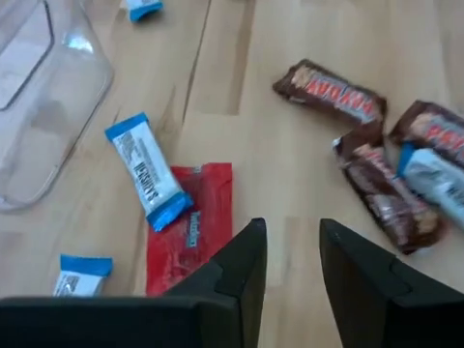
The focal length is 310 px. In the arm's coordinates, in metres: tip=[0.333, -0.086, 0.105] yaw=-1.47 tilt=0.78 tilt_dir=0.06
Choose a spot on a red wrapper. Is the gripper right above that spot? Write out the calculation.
Red wrapper: at (184, 246)
Going straight down, the gripper lands at: (274, 275)
Offset right in the image ≈ -0.061 m
Offset up in the image ≈ 0.017 m
Image right, in the arm's axes = (cos(yaw), sin(yaw)) = (cos(-1.47), sin(-1.47)) = (0.101, -0.995)
Image up, in the arm's axes = (-sin(yaw), cos(yaw)) = (0.995, 0.101)
Move = offset right · image right + offset up · image up = -0.061 · (0.101, -0.995) + 0.017 · (0.995, 0.101) = (0.011, 0.062) m
Goal = tip + move = (0.333, -0.086) + (0.011, 0.062) = (0.344, -0.024) m
Length of the move = √(0.011² + 0.062²) = 0.063 m
Lined up (within 0.02 m)? 0.063 ≥ 0.02, so no
